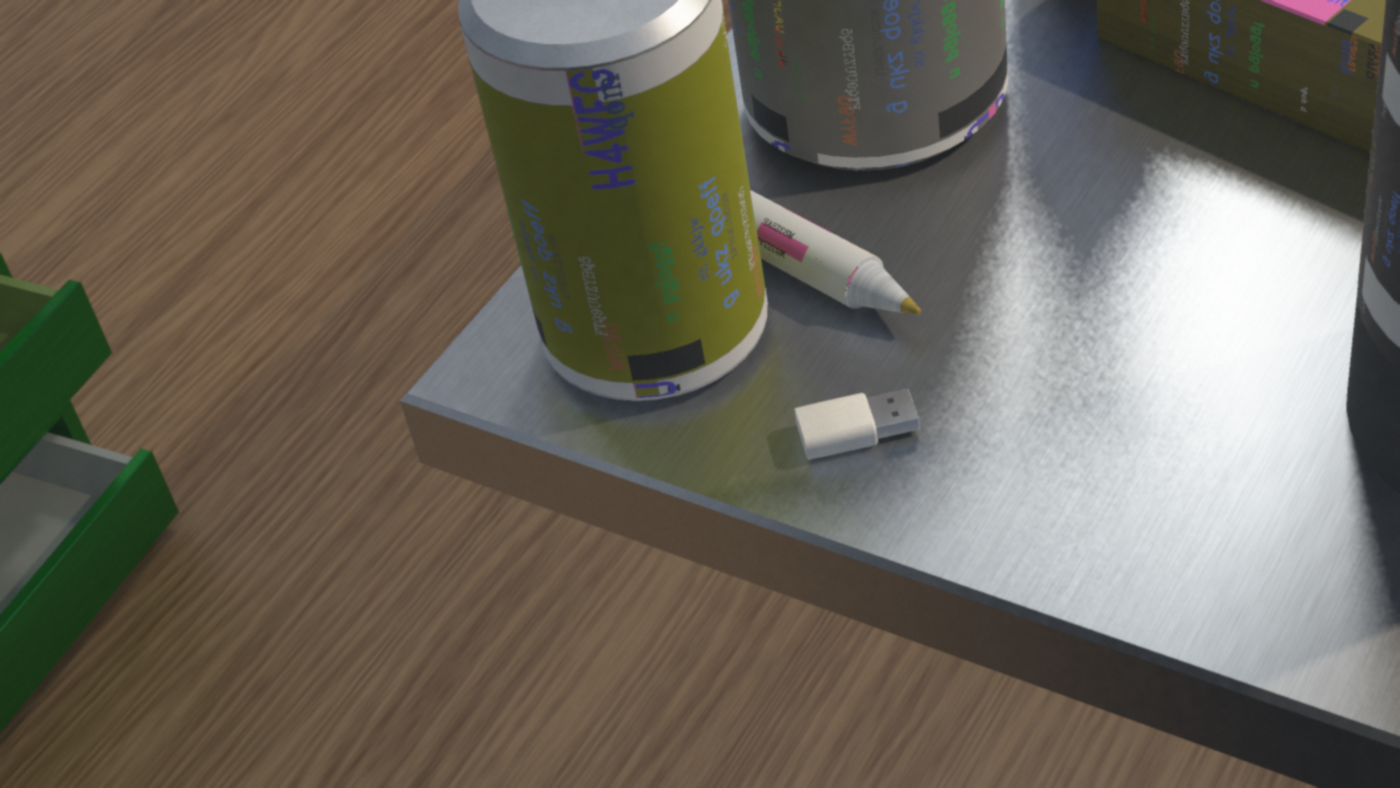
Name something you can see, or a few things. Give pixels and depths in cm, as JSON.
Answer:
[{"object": "can", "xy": [623, 186], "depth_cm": 55.6}]

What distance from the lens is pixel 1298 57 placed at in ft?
2.118

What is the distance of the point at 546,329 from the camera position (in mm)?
610

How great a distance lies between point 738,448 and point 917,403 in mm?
51

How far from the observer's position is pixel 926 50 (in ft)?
2.094

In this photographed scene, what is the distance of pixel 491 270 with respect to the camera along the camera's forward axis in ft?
6.662

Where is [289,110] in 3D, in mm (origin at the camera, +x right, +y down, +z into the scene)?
(-422, -291, 2255)

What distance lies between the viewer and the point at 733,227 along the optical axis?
1.924 ft

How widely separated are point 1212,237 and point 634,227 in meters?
0.177

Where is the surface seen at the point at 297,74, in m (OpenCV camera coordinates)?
(-0.422, -0.335, 2.299)

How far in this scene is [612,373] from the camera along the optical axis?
0.603 meters

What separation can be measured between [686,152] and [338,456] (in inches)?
53.73

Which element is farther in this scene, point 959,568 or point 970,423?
point 970,423

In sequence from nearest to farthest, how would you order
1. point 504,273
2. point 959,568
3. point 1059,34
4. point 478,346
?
point 959,568, point 478,346, point 1059,34, point 504,273

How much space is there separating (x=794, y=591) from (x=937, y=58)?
0.544 ft

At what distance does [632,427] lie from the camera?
60.8 centimetres

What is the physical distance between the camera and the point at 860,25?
628mm

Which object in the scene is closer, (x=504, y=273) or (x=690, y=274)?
(x=690, y=274)
